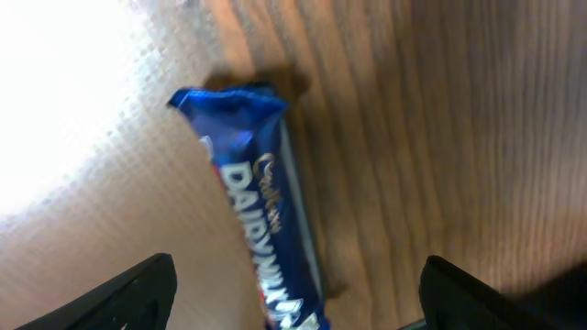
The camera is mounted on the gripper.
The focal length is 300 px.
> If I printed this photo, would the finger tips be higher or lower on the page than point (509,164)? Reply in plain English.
The finger tips are lower in the photo.
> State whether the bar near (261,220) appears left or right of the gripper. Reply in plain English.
Left, no doubt.
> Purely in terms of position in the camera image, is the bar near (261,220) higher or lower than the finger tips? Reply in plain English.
The bar near (261,220) is higher in the camera image.
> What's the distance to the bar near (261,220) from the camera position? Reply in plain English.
That's 10.7 cm.
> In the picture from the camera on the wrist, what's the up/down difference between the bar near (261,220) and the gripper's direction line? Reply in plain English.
The bar near (261,220) is 0.8 cm up.
